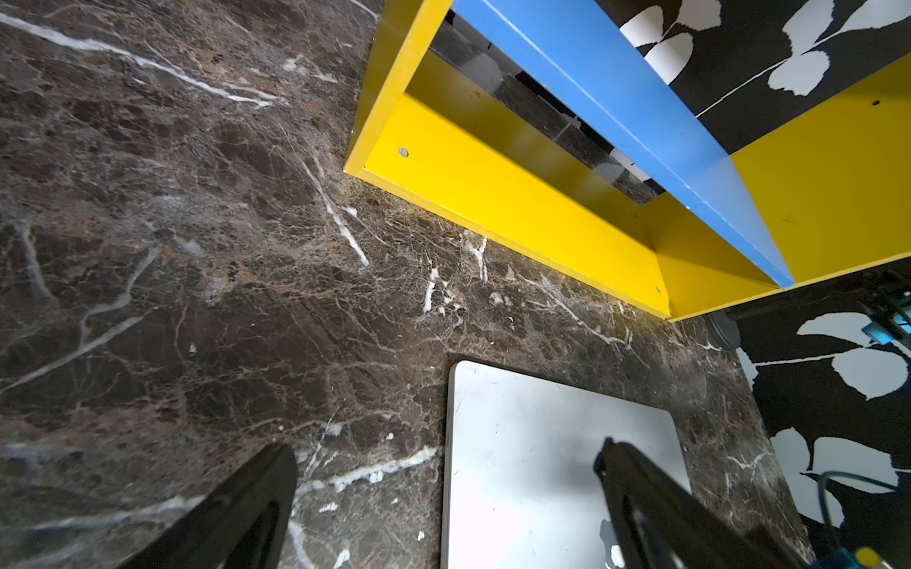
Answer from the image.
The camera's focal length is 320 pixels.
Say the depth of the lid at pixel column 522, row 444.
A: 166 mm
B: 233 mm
B
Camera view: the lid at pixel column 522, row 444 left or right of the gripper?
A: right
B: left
A
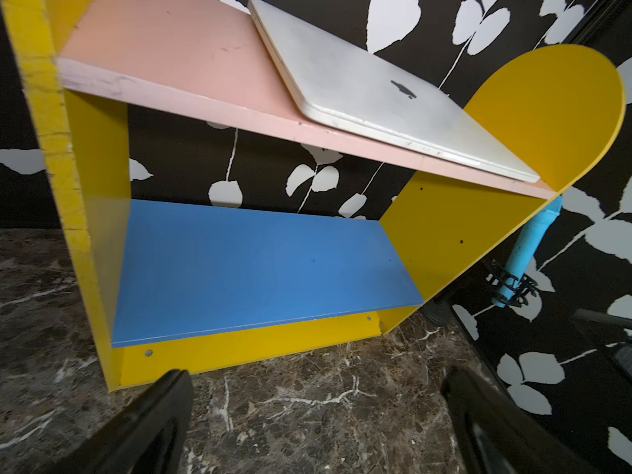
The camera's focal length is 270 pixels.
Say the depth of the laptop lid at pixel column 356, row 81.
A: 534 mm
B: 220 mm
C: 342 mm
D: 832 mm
B
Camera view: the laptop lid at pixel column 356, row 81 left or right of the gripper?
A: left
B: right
B
